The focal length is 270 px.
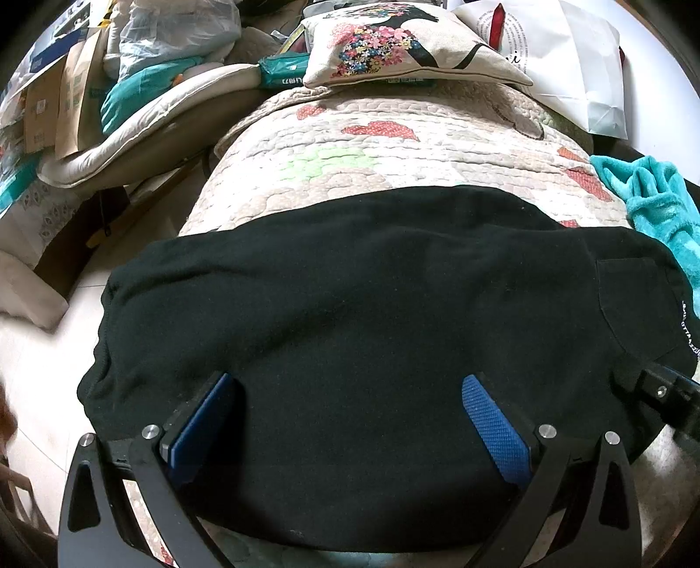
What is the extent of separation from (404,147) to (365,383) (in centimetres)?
25.7

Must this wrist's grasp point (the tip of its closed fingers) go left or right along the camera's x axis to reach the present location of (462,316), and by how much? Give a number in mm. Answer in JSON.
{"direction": "right", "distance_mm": 55}

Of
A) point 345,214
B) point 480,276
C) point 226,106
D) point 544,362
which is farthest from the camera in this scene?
point 226,106

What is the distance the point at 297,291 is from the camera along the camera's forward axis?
0.128 m

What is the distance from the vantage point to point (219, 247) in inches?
5.58

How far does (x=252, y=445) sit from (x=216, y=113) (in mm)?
495

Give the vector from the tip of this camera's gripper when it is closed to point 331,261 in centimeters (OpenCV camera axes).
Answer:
(-0.9, -5.2, 0.8)

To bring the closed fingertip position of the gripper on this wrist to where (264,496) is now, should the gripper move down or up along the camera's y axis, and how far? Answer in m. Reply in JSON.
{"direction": "down", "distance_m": 0.040}

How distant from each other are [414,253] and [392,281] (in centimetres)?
2.3

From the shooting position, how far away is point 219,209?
0.204 m

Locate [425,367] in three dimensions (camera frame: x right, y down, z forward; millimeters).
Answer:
(33, 31, 109)

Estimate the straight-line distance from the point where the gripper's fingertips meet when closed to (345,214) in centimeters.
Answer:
8.7

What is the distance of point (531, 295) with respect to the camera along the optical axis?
0.416 feet

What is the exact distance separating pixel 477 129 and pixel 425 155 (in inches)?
6.84

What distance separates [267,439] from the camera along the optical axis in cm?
9.2

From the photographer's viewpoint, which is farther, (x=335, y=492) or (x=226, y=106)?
(x=226, y=106)

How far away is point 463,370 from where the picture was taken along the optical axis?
0.108 m

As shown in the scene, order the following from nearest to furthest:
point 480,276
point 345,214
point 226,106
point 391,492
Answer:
point 391,492 → point 480,276 → point 345,214 → point 226,106

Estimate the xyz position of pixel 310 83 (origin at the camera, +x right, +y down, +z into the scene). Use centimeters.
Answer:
(-5.6, -30.6, 30.0)

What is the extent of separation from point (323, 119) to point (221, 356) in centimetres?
34.4

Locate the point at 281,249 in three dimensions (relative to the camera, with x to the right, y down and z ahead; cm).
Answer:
(-3.7, -2.4, 14.2)

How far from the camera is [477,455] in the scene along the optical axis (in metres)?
0.082

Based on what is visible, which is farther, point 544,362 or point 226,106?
point 226,106

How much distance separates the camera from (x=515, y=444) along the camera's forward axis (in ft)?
0.200

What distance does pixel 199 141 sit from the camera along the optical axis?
1.251 ft

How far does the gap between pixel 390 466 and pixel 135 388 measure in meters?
0.123

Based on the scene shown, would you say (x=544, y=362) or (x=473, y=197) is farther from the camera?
(x=473, y=197)
